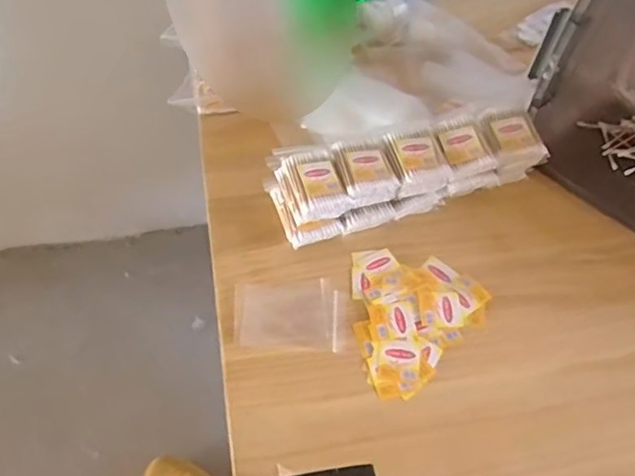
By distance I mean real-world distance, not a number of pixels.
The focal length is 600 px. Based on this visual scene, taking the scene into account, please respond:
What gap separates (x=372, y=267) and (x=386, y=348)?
9.2 centimetres

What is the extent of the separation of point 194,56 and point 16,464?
0.74 metres

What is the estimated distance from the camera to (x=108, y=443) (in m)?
1.01

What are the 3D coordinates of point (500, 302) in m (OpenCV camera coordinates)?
(0.192, 0.068, 0.625)

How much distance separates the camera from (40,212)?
1719 millimetres

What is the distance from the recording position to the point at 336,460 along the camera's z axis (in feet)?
1.70

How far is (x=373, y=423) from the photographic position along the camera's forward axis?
539 millimetres

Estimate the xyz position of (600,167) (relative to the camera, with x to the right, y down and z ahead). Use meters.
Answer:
(0.344, -0.086, 0.725)

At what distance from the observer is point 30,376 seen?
42.24 inches

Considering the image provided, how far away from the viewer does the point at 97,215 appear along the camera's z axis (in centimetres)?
177.7

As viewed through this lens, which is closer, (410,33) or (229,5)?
(229,5)

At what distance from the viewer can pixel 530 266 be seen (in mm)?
658

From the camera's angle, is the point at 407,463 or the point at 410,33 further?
the point at 410,33

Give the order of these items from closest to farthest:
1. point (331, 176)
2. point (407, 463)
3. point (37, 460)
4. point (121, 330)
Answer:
1. point (407, 463)
2. point (331, 176)
3. point (37, 460)
4. point (121, 330)

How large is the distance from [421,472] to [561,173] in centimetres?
40.9

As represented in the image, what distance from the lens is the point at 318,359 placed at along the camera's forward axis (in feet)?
1.88

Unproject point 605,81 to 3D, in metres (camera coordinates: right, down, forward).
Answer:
(0.389, -0.212, 0.805)

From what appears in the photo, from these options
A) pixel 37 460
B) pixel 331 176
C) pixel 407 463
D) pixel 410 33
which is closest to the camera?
pixel 407 463

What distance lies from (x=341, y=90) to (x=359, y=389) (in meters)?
0.41

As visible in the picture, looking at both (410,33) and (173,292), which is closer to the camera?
(410,33)

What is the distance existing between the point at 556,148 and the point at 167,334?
76.5cm

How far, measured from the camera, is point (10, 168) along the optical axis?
167.8 centimetres

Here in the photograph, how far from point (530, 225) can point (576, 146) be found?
5.55 inches
